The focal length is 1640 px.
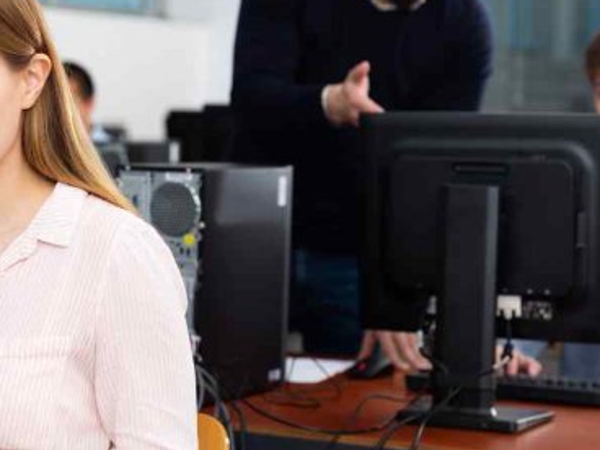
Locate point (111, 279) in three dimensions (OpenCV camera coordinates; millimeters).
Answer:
(-209, 61, 1816)

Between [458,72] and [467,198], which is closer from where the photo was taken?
[467,198]

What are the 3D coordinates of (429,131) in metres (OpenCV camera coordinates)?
(0.20, -0.15, 2.61)

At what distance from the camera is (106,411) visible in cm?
181

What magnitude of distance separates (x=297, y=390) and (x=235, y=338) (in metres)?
0.16

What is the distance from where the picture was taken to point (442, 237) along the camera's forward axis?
8.33 ft

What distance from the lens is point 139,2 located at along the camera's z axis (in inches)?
375

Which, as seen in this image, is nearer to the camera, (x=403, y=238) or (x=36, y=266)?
(x=36, y=266)

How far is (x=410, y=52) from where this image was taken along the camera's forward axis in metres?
3.28

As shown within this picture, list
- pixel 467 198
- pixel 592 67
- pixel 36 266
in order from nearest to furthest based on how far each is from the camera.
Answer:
pixel 36 266 → pixel 467 198 → pixel 592 67

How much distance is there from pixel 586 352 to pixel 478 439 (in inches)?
27.9

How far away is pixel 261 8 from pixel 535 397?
1.00 m

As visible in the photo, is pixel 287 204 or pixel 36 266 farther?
pixel 287 204

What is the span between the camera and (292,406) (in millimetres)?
2675

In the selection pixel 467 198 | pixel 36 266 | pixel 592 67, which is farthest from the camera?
pixel 592 67

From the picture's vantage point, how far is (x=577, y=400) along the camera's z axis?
271 centimetres

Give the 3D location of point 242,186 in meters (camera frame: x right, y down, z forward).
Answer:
(-0.10, -0.06, 2.76)

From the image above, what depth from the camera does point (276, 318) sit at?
284cm

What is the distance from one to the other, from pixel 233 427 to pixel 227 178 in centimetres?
45

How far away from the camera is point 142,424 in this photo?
5.82 ft

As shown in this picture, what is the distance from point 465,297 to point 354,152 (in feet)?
2.43

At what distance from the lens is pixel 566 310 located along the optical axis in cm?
259

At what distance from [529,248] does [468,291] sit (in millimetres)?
120
